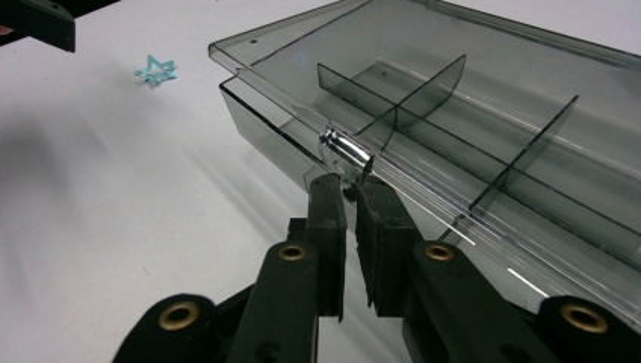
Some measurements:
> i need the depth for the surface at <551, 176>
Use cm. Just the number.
15.7
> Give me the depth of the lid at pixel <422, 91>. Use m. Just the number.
0.176
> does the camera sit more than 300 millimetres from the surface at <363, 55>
No
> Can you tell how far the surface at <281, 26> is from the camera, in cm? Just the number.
17.6
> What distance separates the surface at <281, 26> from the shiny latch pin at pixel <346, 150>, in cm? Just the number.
11.2
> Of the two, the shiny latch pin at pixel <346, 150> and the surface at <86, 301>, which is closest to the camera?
shiny latch pin at pixel <346, 150>
